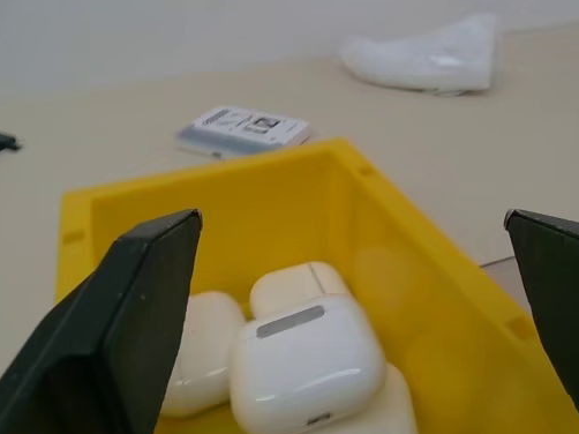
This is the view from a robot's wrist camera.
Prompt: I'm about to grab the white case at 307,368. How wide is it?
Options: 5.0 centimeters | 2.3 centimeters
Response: 5.0 centimeters

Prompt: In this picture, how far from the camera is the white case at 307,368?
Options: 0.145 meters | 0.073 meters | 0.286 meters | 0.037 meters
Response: 0.145 meters

